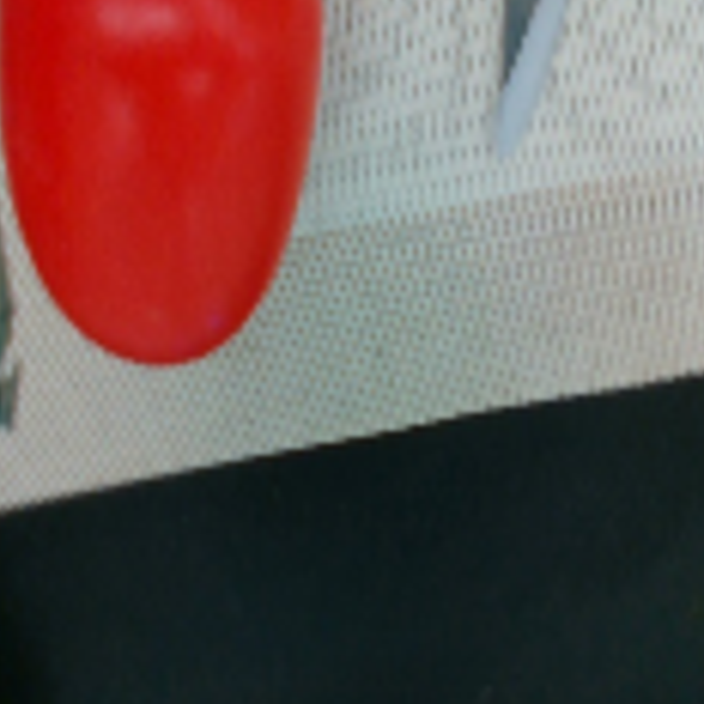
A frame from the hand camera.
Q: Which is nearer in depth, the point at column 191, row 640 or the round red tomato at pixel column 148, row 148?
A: The round red tomato at pixel column 148, row 148 is nearer.
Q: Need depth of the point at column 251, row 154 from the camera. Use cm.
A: Its depth is about 10 centimeters.
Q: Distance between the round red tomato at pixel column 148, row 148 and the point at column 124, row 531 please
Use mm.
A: My estimate is 117 millimeters.
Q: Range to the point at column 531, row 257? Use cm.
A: Looks like 16 centimeters.
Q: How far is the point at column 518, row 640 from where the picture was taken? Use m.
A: Looks like 0.21 meters.
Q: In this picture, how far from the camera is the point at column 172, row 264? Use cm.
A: Roughly 10 centimeters.
